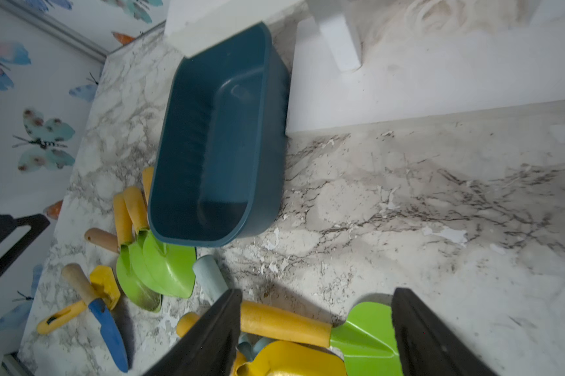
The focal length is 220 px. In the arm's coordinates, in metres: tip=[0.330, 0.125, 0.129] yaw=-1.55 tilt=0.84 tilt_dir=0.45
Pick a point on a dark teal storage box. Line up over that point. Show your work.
Dark teal storage box: at (217, 137)
Spot straight below the gripper: (368, 275)
Error right in the image ≈ -0.214 m
Error up in the image ≈ 0.171 m
Image right, in the arm's axes = (cos(yaw), sin(yaw)) = (cos(-1.55), sin(-1.55)) = (0.021, -1.000)
Image up, in the arm's axes = (-sin(yaw), cos(yaw)) = (1.000, 0.021)
Move = error right * image right + error up * image up = -0.214 * (0.021, -1.000) + 0.171 * (1.000, 0.021) = (0.167, 0.218) m
New position = tip + move = (0.330, 0.125) + (0.167, 0.218) = (0.497, 0.343) m
Distance to move = sqrt(0.167^2 + 0.218^2) = 0.275 m
Lined up already (within 0.02 m)? 0.275 >= 0.02, so no
